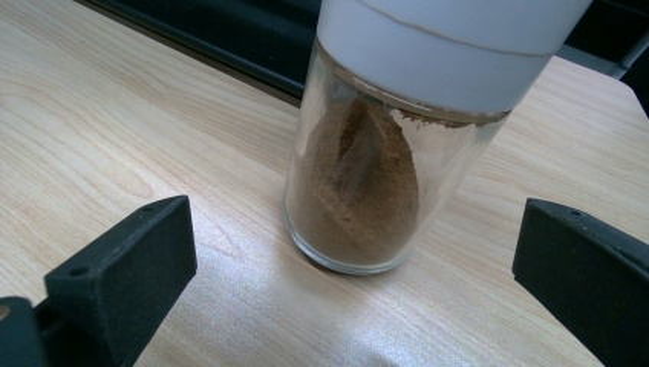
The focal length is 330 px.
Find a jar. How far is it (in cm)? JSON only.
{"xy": [418, 83], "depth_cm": 7.1}
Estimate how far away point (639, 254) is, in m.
0.061
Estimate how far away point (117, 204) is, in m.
0.136
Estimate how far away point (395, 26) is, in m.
0.066
